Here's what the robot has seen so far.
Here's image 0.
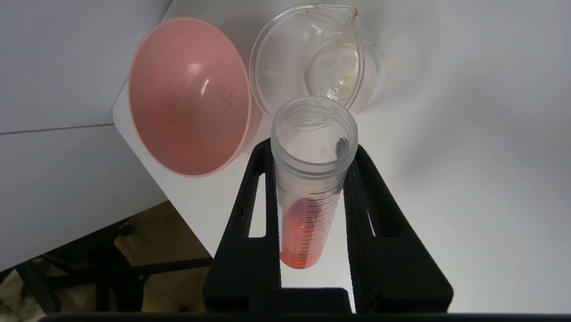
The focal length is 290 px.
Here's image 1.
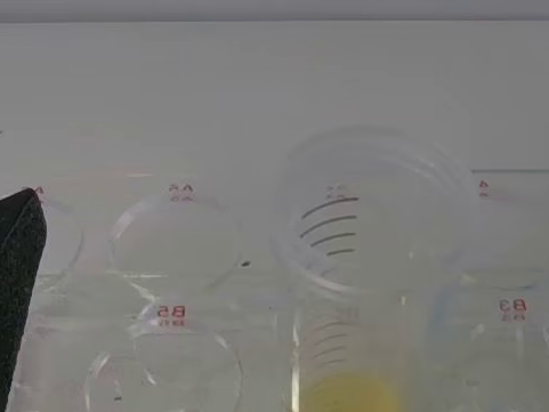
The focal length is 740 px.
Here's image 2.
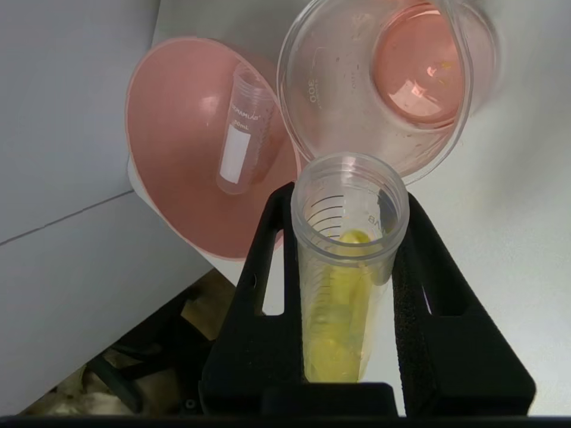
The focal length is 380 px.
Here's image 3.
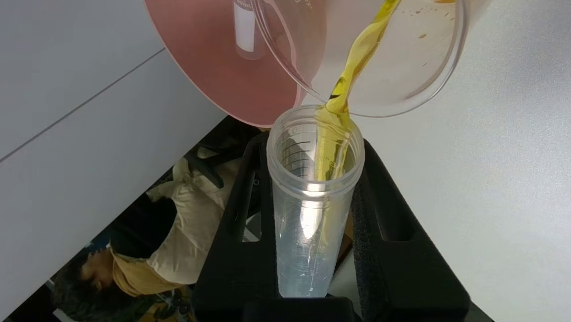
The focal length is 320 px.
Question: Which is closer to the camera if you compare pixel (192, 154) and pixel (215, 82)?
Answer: pixel (215, 82)

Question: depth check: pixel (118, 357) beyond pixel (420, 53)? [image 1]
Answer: nope

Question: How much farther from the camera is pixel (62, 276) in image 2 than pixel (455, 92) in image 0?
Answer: 21.7 cm

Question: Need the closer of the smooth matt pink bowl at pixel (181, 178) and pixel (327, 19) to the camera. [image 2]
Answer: pixel (327, 19)

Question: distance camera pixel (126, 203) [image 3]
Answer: 68.5 cm

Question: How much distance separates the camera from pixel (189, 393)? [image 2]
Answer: 101.9 cm

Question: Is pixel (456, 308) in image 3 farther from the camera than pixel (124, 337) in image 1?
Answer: nope

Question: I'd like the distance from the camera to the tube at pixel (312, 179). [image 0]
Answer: 10.5 cm

